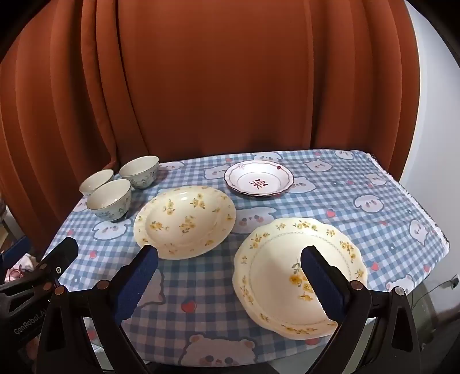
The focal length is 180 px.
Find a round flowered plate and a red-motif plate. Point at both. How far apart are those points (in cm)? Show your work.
Round flowered plate: pixel (184, 222), depth ≈ 35.7 cm
Red-motif plate: pixel (253, 177), depth ≈ 48.4 cm
Difference in the image plane ≈ 19.2 cm
Depth difference = 48.4 − 35.7 = 12.7 cm
Distance = √(difference in the image plane² + depth difference²) = √(19.2² + 12.7²) = 23.0 cm
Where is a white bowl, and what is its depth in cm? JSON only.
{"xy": [146, 173], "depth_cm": 42.8}
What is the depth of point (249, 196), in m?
0.419
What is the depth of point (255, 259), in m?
0.267
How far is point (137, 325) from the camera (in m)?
0.187
